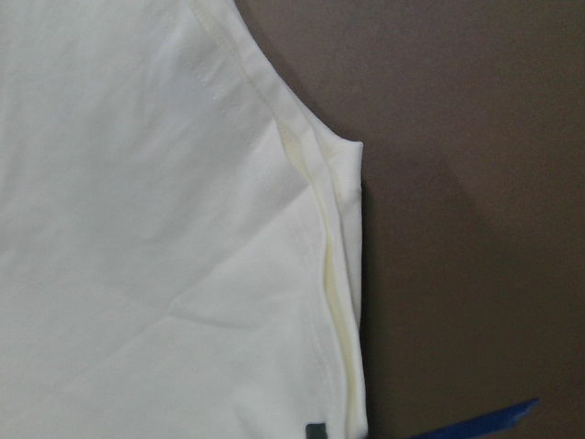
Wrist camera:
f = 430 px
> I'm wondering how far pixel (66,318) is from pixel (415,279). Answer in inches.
7.9
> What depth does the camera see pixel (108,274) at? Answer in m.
0.246
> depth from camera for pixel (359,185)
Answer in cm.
21.3
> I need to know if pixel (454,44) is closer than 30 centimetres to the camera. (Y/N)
Y
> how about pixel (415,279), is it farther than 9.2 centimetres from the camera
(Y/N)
Y
